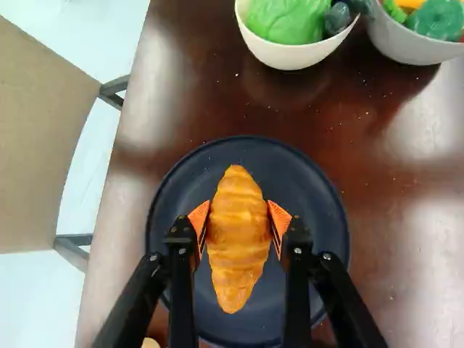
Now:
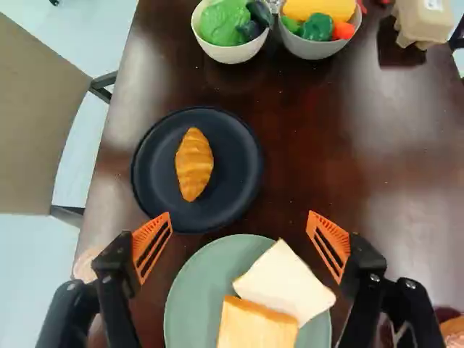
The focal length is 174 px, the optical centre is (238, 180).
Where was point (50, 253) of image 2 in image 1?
[63, 263]
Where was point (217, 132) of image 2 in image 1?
[270, 176]
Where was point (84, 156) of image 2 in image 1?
[98, 161]
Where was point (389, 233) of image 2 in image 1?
out of view
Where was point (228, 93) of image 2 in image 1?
[284, 114]
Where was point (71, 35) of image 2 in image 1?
[85, 31]
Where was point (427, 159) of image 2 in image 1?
out of view
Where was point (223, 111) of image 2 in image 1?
[281, 145]
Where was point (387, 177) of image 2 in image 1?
out of view
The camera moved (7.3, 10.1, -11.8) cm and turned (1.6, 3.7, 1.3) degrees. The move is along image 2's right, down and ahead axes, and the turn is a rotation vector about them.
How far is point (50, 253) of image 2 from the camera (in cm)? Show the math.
Match in image 1: (63, 263)
Lens distortion: too large to triangulate
Depth by eye ≈ 106.5 cm
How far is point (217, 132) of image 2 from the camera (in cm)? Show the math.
Match in image 1: (270, 176)
Lens distortion: small
Corrected for the turn = (270, 176) rotated by (-1.6, -3.7, -1.3) degrees = (258, 180)
Parallax in y = 180 - 132 = 48 px
Pixels from centre = 180 - 180 = 0 px
Depth = (focal length * move down - pixels from centre * move ahead) / parallax = (174 * 10.1 - 0 * (-11.8)) / 48 = (1757.4 - 0) / 48 = 1757.4 / 48 = 36.6 cm
